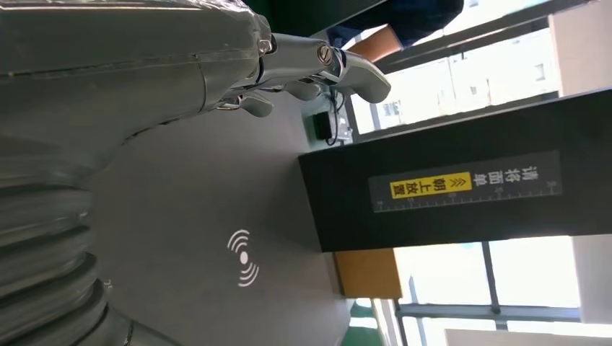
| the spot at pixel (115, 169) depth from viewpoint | 213 millimeters |
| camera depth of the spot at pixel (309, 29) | 504 millimeters |
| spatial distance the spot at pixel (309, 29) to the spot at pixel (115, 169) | 397 millimeters |
